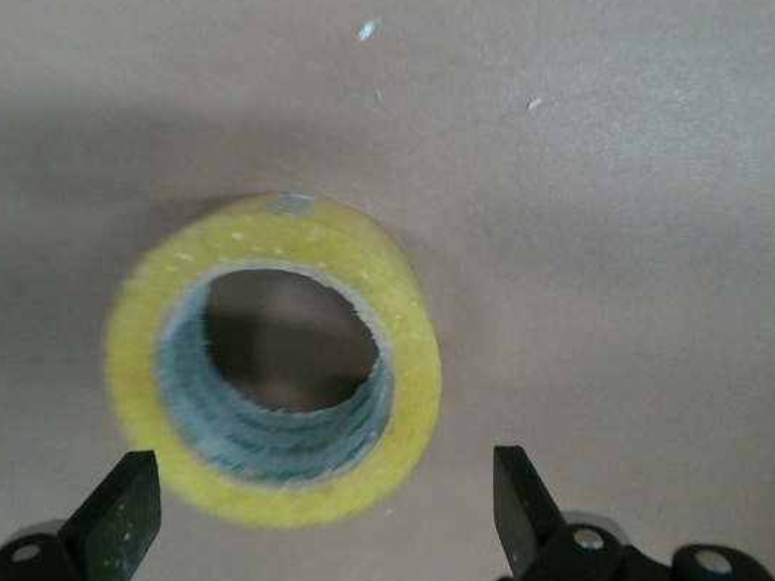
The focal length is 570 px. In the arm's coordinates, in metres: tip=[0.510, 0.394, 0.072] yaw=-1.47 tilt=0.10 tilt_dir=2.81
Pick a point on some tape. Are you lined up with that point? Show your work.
Tape: at (278, 379)
Where the gripper would land: (342, 367)
Gap right in the image: about -0.026 m
Gap up in the image: about -0.005 m
Image right, in the arm's axes = (cos(yaw), sin(yaw)) = (cos(-1.47), sin(-1.47)) = (0.101, -0.995)
Image up, in the arm's axes = (-sin(yaw), cos(yaw)) = (0.995, 0.101)
Move = gap right * image right + gap up * image up = -0.026 * (0.101, -0.995) + (-0.005) * (0.995, 0.101) = (-0.008, 0.025) m
New position = tip + move = (0.510, 0.394) + (-0.008, 0.025) = (0.502, 0.419) m
Length of the move = sqrt((-0.008)^2 + 0.025^2) = 0.026 m
Lined up (within 0.02 m)? 0.026 >= 0.02, so no
